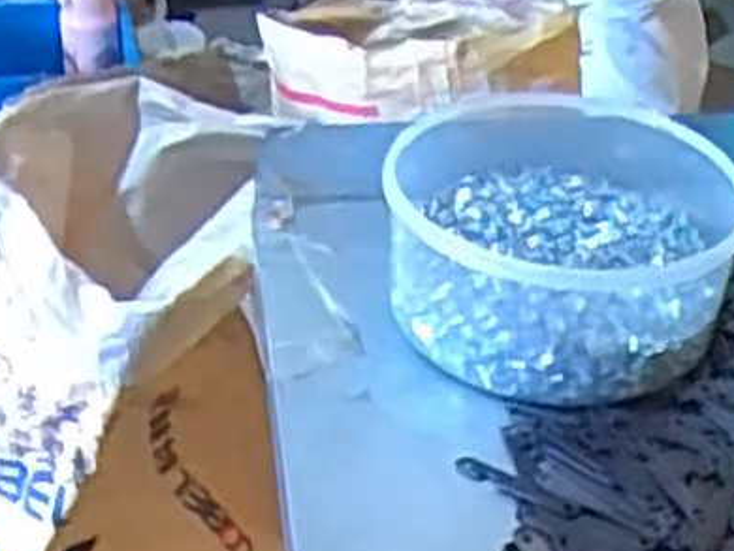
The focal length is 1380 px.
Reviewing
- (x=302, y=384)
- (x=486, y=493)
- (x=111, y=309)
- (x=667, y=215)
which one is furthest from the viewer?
(x=111, y=309)

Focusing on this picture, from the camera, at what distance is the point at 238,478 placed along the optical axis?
1.46 m

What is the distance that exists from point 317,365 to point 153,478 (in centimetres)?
81.6

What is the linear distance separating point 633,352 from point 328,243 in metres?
0.17

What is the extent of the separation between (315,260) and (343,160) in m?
0.06

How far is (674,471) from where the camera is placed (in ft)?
1.67

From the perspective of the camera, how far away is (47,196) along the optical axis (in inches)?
47.35

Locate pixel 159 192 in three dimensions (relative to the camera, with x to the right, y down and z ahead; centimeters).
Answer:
(-19.8, -8.0, 135.6)

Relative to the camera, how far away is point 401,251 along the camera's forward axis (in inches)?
22.74

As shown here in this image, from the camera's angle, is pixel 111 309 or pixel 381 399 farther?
pixel 111 309

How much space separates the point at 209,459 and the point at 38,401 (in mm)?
347

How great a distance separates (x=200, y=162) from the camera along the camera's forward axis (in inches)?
53.02

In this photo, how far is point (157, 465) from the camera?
1.35 m

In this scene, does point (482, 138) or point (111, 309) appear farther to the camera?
point (111, 309)

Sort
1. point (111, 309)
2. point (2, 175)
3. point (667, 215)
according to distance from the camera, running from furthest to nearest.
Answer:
point (2, 175) → point (111, 309) → point (667, 215)

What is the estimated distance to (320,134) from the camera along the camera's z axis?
66.4cm

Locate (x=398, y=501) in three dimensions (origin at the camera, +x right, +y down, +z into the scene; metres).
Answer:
(0.012, 0.081, 0.502)

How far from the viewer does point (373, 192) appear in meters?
0.67

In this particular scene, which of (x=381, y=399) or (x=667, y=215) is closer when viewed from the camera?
(x=381, y=399)

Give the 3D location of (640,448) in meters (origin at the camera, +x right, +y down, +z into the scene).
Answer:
(0.104, 0.066, 0.522)

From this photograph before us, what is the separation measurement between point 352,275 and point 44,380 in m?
0.56

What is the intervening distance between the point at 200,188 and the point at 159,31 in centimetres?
126.2

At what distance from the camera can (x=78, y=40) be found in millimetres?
2450
